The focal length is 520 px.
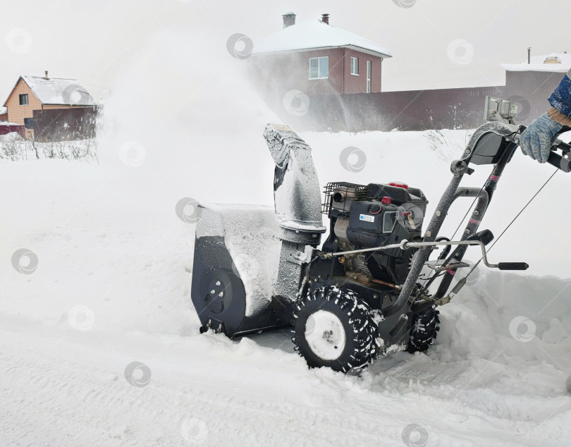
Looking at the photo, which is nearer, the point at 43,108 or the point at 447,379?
the point at 447,379

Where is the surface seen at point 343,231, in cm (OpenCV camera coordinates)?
(46, 6, 409)

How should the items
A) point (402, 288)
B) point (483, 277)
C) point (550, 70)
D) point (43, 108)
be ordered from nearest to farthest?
point (402, 288) → point (483, 277) → point (550, 70) → point (43, 108)

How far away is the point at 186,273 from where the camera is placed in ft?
18.2

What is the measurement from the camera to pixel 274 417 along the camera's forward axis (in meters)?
3.20

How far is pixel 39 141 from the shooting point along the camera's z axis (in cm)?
1920

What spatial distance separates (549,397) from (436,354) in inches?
42.1

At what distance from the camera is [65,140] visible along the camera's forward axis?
18.4 metres

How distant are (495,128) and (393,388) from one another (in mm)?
1894

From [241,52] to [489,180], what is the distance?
2463 centimetres

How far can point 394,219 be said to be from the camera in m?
3.82

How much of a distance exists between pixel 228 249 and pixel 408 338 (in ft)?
5.40

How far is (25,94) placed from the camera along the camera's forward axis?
38156mm

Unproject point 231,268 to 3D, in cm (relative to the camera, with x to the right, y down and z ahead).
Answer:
(-45, 38, 439)

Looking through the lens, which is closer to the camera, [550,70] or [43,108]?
[550,70]

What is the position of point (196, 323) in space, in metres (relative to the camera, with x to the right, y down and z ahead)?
(-0.83, 0.93, 4.89)

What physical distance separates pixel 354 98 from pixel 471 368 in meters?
16.7

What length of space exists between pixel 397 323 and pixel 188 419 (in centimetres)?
161

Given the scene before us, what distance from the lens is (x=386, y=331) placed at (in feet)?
12.5

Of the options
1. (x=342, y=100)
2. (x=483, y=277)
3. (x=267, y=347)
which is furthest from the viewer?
(x=342, y=100)

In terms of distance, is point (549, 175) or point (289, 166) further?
point (549, 175)

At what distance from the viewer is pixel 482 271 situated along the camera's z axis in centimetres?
530

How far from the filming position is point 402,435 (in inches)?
117
